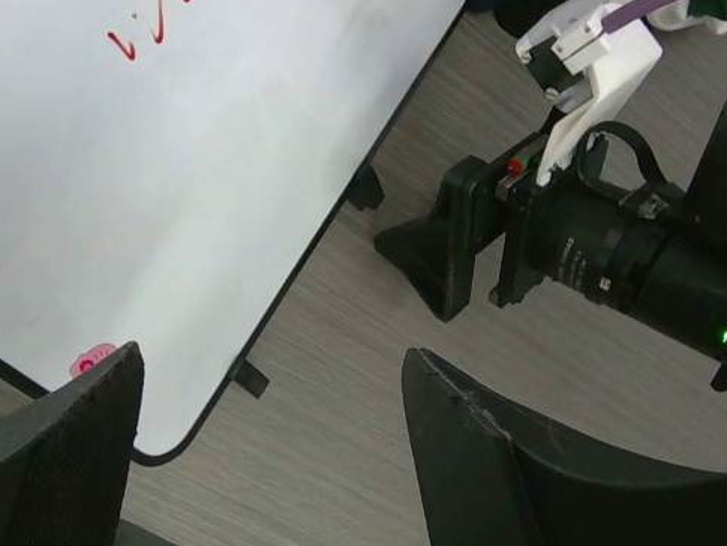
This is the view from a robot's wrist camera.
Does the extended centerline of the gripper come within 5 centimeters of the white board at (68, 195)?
nope
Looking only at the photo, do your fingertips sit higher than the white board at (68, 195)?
nope
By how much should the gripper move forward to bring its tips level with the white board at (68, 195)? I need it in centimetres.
8.4
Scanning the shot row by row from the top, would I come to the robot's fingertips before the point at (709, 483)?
yep
